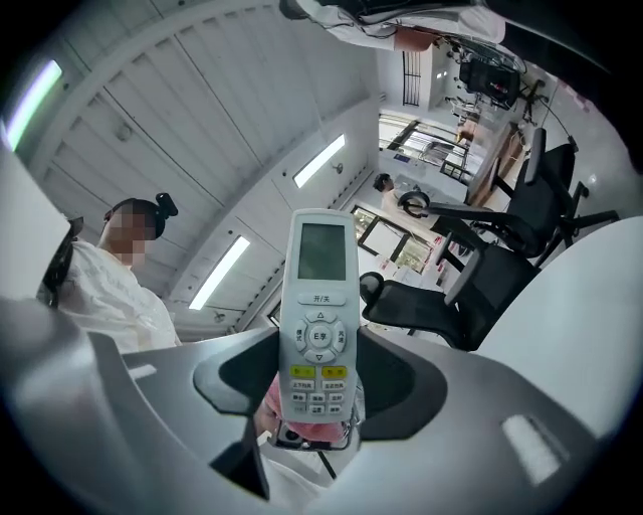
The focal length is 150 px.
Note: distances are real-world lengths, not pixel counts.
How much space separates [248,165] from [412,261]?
360.9cm

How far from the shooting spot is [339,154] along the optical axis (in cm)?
285.0

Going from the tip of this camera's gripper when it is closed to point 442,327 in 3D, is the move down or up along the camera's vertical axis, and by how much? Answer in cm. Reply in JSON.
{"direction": "down", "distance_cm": 31.8}

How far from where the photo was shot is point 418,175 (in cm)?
326.9

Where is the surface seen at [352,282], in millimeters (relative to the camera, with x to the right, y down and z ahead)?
(21, 19, 98)

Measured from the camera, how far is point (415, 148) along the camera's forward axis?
362.9 centimetres

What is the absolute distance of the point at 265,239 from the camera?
269.1 centimetres

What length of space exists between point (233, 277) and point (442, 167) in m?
5.63

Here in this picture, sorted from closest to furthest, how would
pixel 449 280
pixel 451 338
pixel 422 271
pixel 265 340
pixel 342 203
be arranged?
1. pixel 265 340
2. pixel 451 338
3. pixel 449 280
4. pixel 422 271
5. pixel 342 203

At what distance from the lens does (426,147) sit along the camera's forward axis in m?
3.48

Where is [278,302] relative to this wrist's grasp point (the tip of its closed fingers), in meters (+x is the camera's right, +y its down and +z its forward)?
(-1.019, 1.151, 3.493)

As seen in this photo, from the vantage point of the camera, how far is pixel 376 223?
365.0cm

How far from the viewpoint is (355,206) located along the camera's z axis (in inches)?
155.12

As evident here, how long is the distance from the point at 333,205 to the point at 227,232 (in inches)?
100.88

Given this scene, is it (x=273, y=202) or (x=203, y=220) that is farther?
(x=273, y=202)

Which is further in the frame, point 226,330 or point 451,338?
point 226,330

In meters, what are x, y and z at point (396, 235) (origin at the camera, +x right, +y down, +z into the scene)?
(1.840, -0.434, 3.412)

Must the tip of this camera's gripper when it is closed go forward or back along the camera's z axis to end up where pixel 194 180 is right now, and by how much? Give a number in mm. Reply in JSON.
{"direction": "forward", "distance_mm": 1199}

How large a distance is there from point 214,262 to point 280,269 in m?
1.61

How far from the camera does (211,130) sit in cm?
112.5

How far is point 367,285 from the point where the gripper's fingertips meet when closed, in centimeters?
97.9

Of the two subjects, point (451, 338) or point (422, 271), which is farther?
point (422, 271)

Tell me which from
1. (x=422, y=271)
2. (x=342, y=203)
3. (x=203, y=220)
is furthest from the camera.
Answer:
(x=342, y=203)

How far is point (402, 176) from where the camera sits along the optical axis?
10.137 ft

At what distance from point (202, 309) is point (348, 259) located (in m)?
3.19

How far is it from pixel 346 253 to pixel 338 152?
3437mm

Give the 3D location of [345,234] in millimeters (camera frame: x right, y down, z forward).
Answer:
(17, -13, 103)
